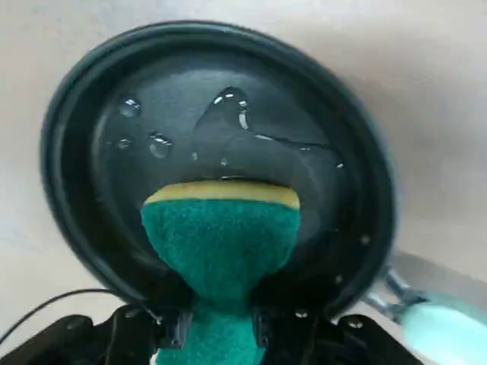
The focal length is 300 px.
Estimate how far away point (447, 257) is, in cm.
14.6
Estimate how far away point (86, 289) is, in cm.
21.7
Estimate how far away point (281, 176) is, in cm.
14.4
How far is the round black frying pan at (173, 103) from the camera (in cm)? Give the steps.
Real size ≈ 15.4 cm
Edges: (42, 151), (391, 178)
Apparent size = sqrt((391 - 42)^2 + (178 - 151)^2) = 350 px
Depth = focal length * real size / apparent size = 300 * 15.4 / 350 = 13.2 cm
